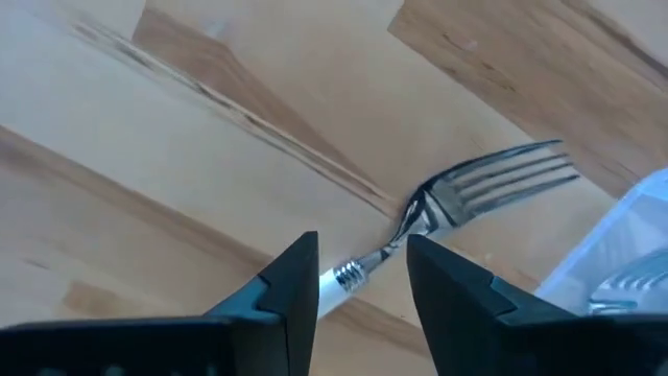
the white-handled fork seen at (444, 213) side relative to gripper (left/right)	right
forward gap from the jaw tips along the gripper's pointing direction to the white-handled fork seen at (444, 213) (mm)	19
